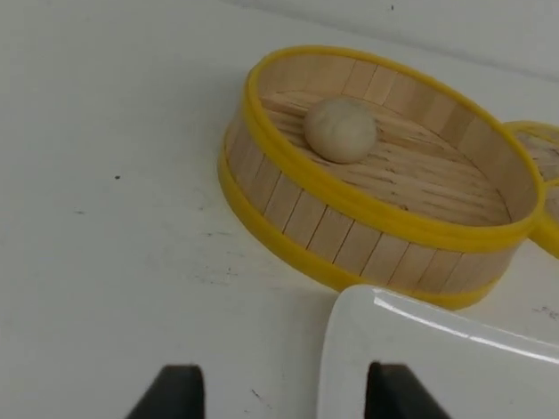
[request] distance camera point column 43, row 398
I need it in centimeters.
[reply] Approximately 35.1 cm.
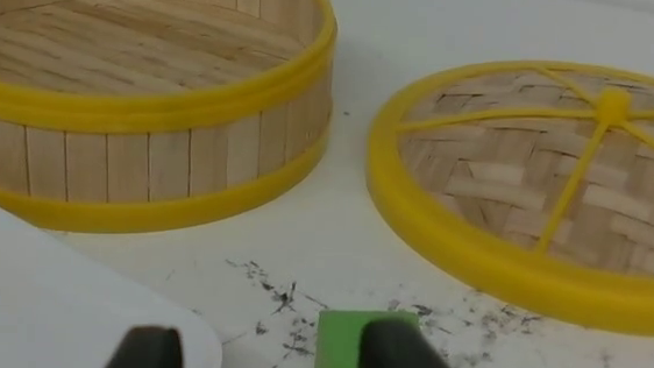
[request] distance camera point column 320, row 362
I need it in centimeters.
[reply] Approximately 37.2 cm.
